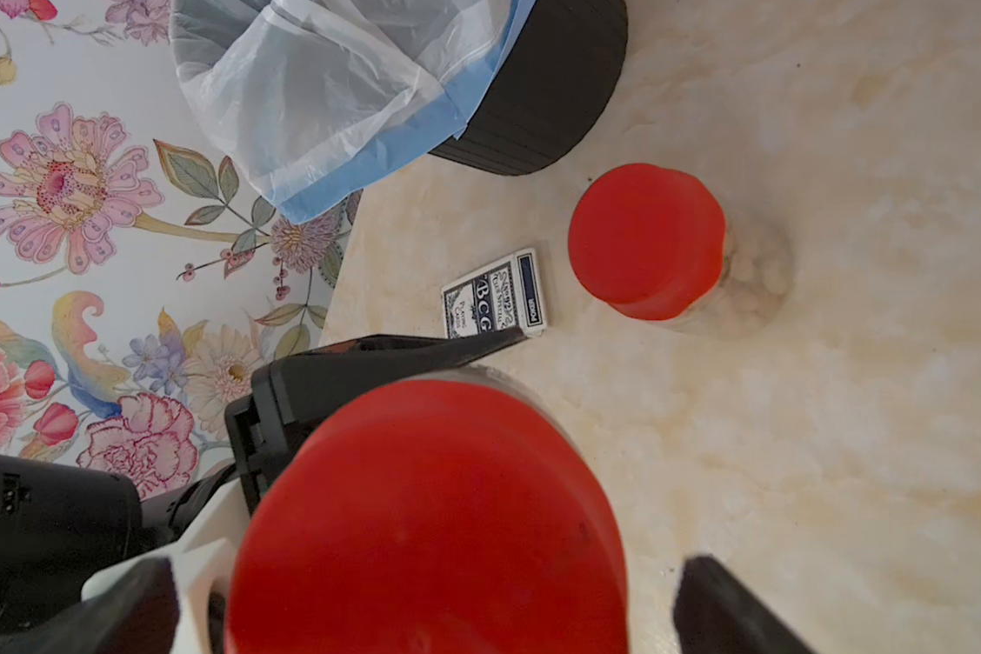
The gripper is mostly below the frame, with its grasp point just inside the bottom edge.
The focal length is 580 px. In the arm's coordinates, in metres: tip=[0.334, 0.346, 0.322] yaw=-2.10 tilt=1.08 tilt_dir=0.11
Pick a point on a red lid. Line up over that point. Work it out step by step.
Red lid: pixel (423, 583)
Where the gripper would land: (428, 601)
Error right in the image ~ 0.005 m
Error up in the image ~ 0.004 m
Image right, in the arm's axes = (cos(yaw), sin(yaw)) = (cos(-2.10), sin(-2.10)) = (-0.505, -0.863)
Image up, in the arm's axes = (-sin(yaw), cos(yaw)) = (0.863, -0.505)
Move = error right * image right + error up * image up = 0.005 * (-0.505, -0.863) + 0.004 * (0.863, -0.505) = (0.001, -0.006) m
Goal = tip + move = (0.334, 0.346) + (0.001, -0.006) = (0.335, 0.340) m
Length of the move = sqrt(0.001**2 + (-0.006)**2) = 0.006 m
Lined up before the move (within 0.02 m)? 0.006 < 0.02, so yes
